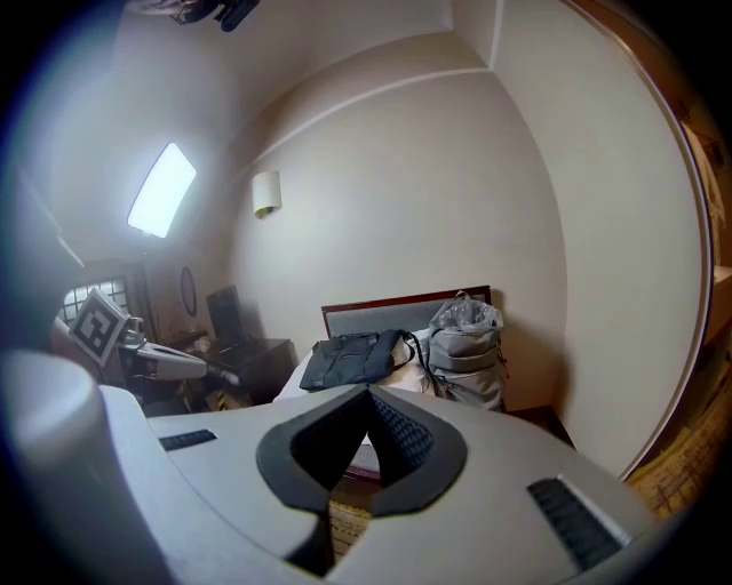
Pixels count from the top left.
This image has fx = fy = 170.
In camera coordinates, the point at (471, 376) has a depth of 20.2 inches.
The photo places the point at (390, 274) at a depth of 34.5 inches.
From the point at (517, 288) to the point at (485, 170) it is 23.1 inches.
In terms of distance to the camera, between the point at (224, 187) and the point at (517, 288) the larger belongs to the point at (224, 187).
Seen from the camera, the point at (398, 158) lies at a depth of 29.7 inches.
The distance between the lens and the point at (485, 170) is 24.6 inches.
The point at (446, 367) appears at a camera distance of 21.7 inches.
